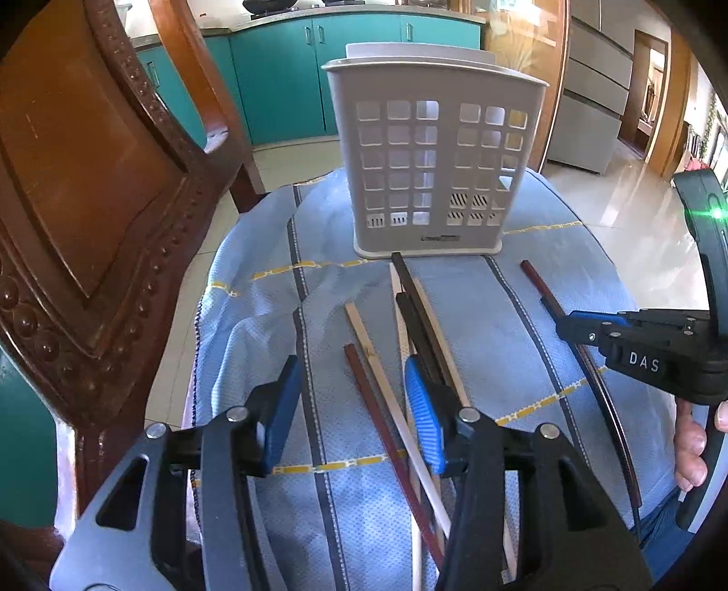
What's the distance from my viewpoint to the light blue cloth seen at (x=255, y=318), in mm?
194
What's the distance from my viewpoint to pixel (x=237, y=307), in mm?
198
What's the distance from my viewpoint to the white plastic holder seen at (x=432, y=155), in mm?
158
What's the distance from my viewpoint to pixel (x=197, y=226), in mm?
171
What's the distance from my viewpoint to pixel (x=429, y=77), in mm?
114
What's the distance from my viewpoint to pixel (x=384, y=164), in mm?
166
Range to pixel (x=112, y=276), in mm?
98
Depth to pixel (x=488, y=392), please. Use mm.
154
